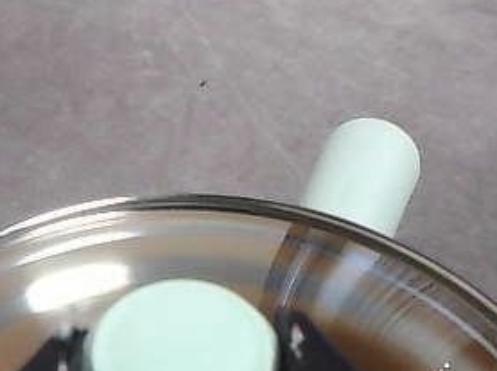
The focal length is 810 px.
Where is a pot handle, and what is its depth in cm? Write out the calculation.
Location: (365, 171)
Edges: (320, 153), (413, 190)
Size in pixels = √((413 - 320)² + (190 - 153)²) = 100 px
Physical size ≈ 3.1 cm
Depth = focal length · physical size / size in pixels = 810 · 3.1 / 100 = 25.1 cm
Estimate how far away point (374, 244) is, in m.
0.183
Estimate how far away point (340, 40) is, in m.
0.530
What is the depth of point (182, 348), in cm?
11.3
